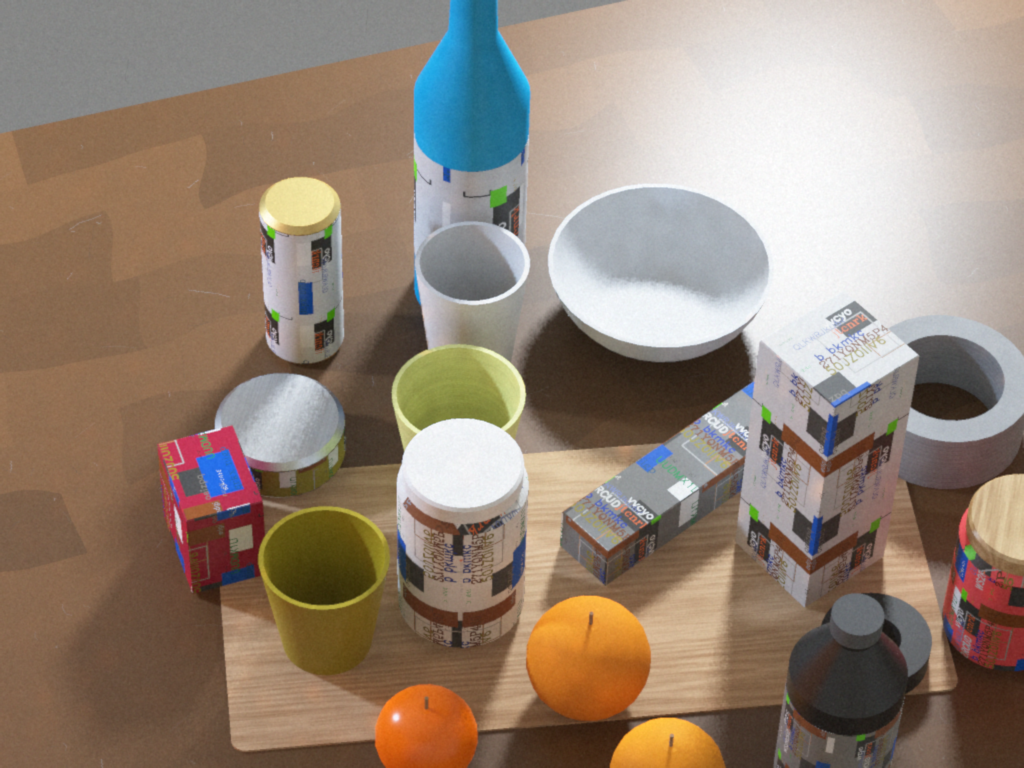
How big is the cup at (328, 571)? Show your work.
Physical size: about 10.3 cm
Edges: (309, 508), (356, 665)
Size in the image = sqrt((356 - 309)^2 + (665 - 508)^2) = 164 px
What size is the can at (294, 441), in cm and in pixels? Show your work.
Physical size: about 8.7 cm
Edges: (252, 379), (323, 483)
Size in the image = sqrt((323 - 252)^2 + (483 - 379)^2) = 126 px
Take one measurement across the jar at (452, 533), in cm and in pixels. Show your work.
Physical size: about 7.9 cm
Edges: (397, 533), (526, 533)
Size in the image = 526 - 397 = 129 px
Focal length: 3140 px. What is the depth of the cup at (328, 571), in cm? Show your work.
Depth = focal length * physical size / size in the image = 3140 * 10.3 / 164 = 197.2 cm
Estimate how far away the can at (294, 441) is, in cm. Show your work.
Depth = focal length * physical size / size in the image = 3140 * 8.7 / 126 = 216.8 cm
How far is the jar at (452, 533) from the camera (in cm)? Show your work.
Depth = focal length * physical size / size in the image = 3140 * 7.9 / 129 = 192.3 cm
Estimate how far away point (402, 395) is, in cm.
202.2
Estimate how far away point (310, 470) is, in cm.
204.0
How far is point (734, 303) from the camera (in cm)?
216.4
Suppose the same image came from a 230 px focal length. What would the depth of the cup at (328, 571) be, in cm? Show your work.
Depth = focal length * physical size / size in the image = 230 * 10.3 / 164 = 14.4 cm
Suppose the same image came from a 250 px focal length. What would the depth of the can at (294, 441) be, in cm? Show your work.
Depth = focal length * physical size / size in the image = 250 * 8.7 / 126 = 17.3 cm
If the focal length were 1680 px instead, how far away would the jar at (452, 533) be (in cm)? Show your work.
Depth = focal length * physical size / size in the image = 1680 * 7.9 / 129 = 102.9 cm
